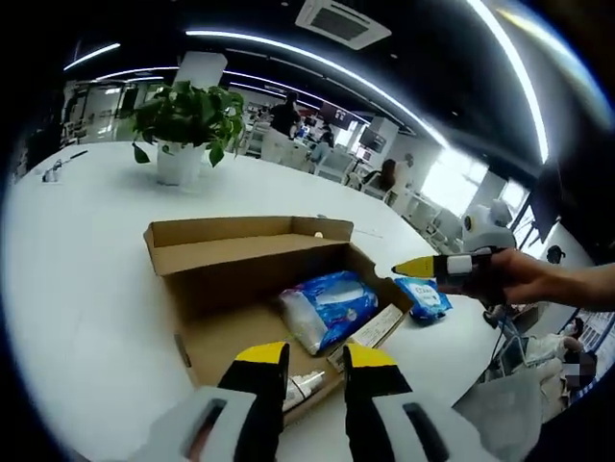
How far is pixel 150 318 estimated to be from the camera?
0.177 m

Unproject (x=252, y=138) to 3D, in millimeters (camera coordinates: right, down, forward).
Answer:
(-964, -1675, 2594)

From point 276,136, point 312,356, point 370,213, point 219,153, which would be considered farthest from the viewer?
point 276,136

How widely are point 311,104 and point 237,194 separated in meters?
6.056

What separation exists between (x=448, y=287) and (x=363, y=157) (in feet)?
12.409

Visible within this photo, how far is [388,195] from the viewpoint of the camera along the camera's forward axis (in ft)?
10.651

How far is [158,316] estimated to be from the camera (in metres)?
0.185

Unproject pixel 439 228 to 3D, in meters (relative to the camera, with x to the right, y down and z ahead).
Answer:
(2.110, -0.369, 3.007)

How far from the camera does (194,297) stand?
0.609 feet

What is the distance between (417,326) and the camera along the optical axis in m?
0.371

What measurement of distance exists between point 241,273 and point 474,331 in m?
0.646

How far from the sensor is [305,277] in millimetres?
316

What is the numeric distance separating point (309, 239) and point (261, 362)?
0.947ft

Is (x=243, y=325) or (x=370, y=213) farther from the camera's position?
(x=370, y=213)

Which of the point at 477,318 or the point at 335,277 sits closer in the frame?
the point at 335,277

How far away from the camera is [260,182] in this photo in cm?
68.4

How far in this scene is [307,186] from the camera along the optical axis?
866 mm

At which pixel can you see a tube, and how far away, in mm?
(306, 387), 174 mm
